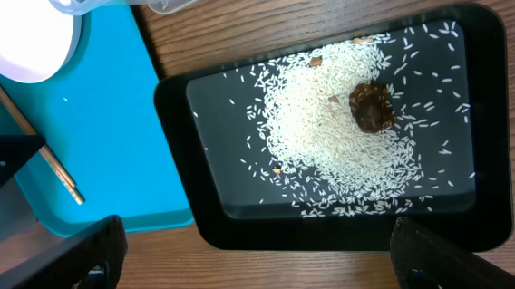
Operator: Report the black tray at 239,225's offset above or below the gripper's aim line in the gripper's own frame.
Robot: It's 171 mm down.
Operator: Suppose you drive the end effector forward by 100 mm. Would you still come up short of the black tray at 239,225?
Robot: Yep.
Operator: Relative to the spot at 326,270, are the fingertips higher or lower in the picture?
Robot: In the picture, the fingertips appear higher than the spot at 326,270.
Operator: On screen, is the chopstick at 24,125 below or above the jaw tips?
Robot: In the frame, the chopstick at 24,125 is above the jaw tips.
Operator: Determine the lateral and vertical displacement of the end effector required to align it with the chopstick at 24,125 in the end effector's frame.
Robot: The gripper should go 317 mm to the left and 94 mm down.
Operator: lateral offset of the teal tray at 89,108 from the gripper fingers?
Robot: From here, 206 mm to the left.
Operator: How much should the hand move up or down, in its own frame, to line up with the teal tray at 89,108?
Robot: The gripper's vertical error to the teal tray at 89,108, expressed in its own frame, is 59 mm down.
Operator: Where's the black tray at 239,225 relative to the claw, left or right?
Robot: Left for the black tray at 239,225.
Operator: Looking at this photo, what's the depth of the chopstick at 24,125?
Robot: It's 396 mm away.
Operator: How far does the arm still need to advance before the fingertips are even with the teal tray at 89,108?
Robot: About 260 mm along the axis.
